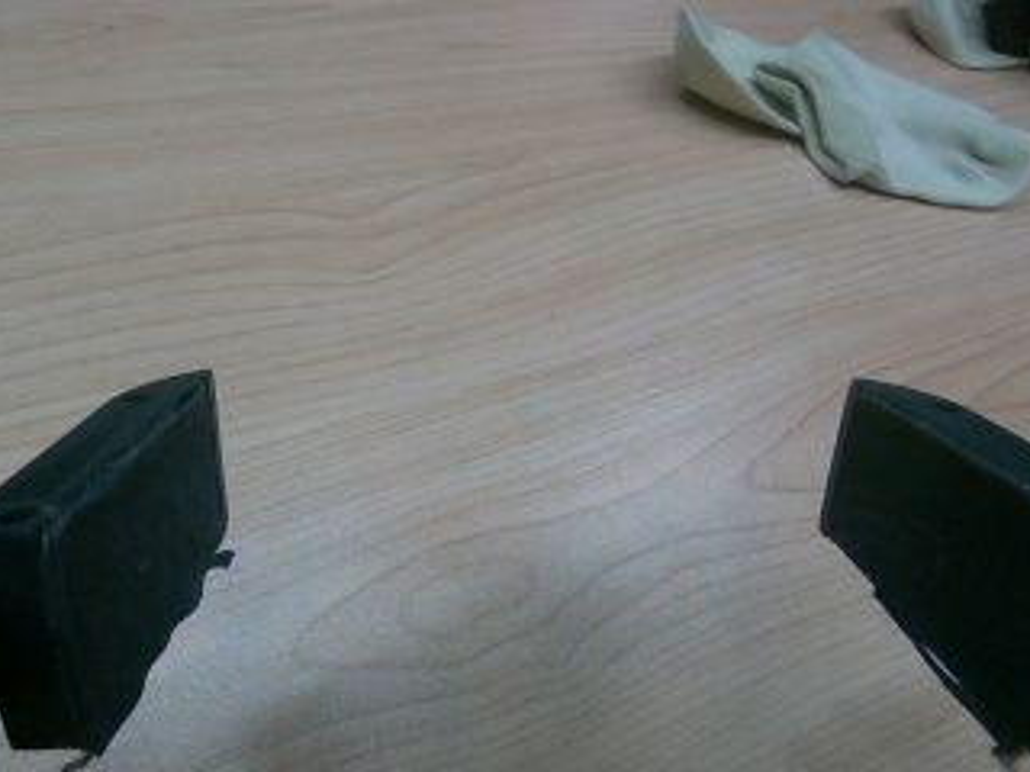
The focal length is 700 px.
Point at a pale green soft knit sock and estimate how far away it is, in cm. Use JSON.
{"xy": [899, 136], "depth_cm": 25.1}
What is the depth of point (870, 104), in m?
0.259
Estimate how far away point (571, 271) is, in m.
0.194
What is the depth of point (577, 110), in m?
0.262
